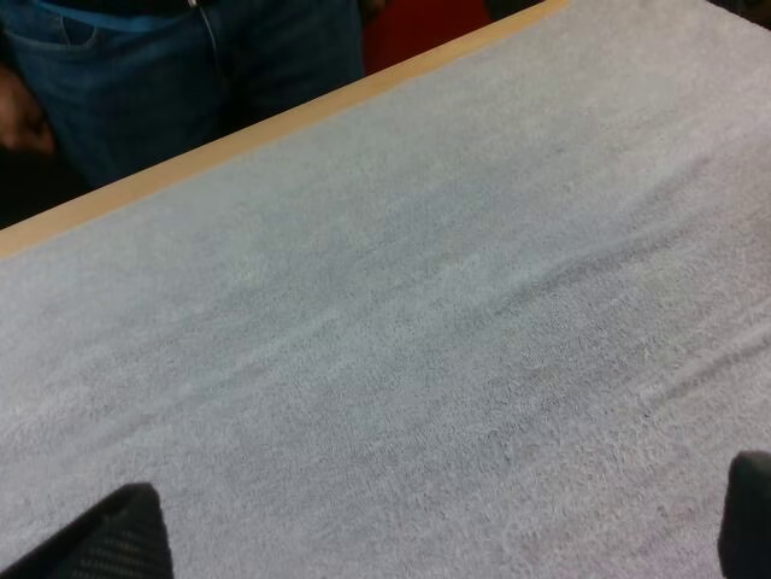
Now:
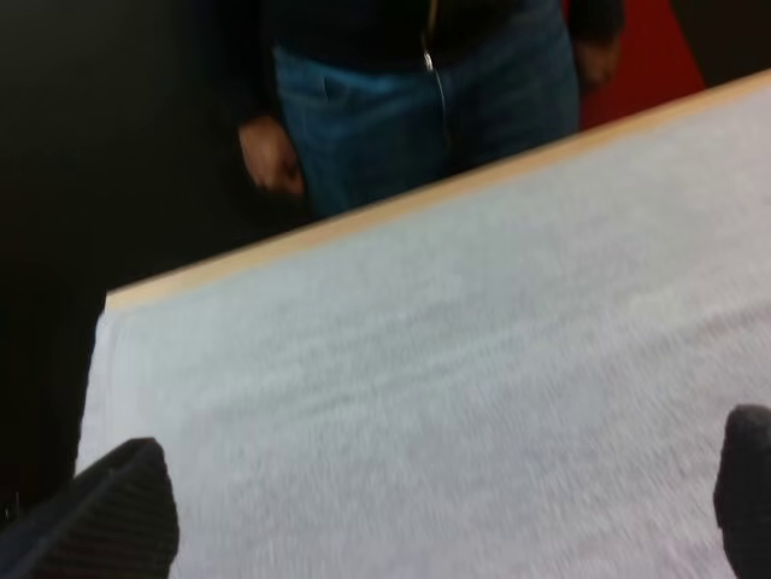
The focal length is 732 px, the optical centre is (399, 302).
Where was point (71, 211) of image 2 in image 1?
out of view
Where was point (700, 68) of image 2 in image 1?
out of view
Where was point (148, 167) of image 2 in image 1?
out of view
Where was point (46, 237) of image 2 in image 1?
out of view
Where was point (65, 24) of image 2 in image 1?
out of view
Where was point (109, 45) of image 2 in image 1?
out of view
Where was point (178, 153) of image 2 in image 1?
out of view
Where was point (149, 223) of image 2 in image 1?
out of view
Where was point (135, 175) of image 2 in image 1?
out of view
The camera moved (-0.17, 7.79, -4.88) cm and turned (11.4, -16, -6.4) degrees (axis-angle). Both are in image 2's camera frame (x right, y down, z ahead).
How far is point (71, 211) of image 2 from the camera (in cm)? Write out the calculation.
Match in image 1: out of view, so can't triangulate
Depth ≈ 111.9 cm
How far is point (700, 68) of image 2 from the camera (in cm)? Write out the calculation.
Match in image 1: out of view, so can't triangulate
Depth ≈ 111.1 cm
